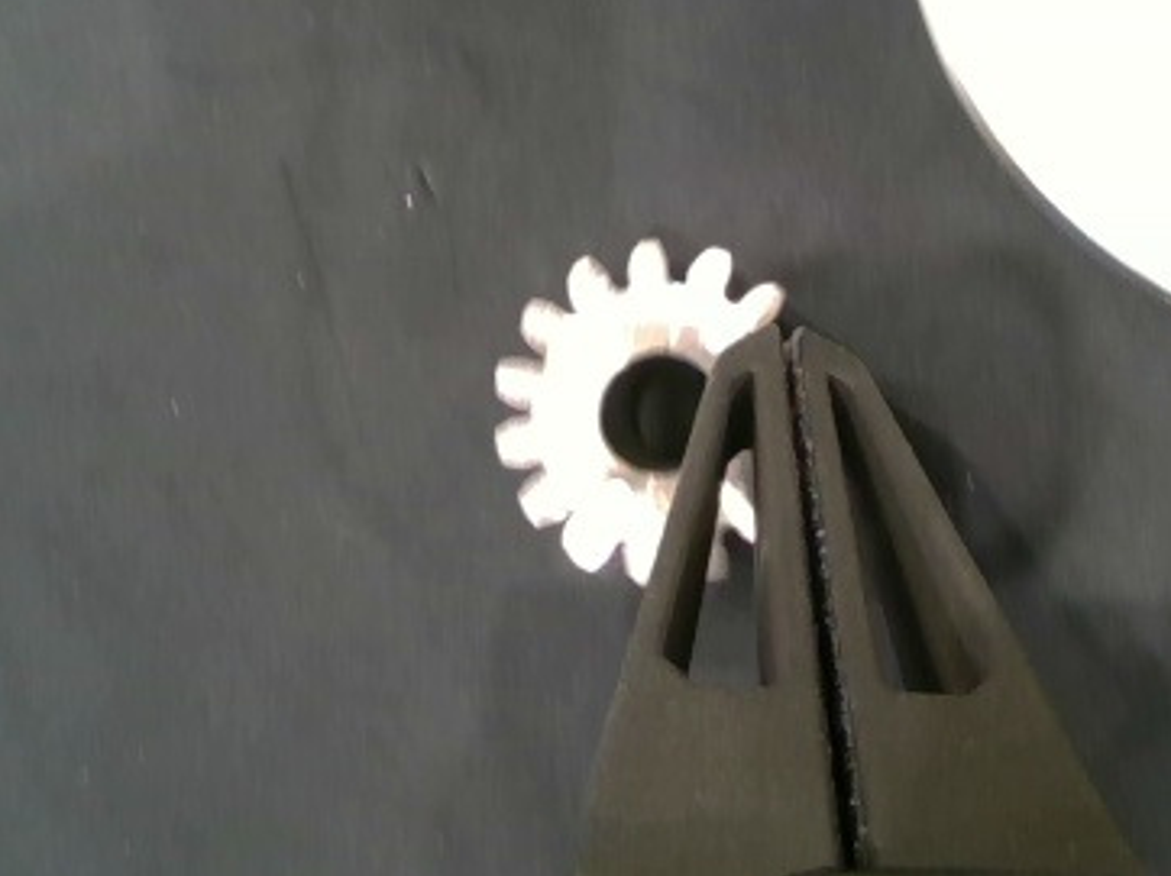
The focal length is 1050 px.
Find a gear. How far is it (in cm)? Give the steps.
Position in the image: (603, 395)
Opposite edges: (545, 524), (668, 275)
Size in the image = sqrt((668 - 545)^2 + (524 - 275)^2) = 278 px
Physical size ≈ 4.1 cm
Distance from the camera = focal length * physical size / size in the image = 1050 * 4.1 / 278 = 15.5 cm
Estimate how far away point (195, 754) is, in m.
0.163
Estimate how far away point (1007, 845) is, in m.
0.069
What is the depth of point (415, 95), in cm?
15.6
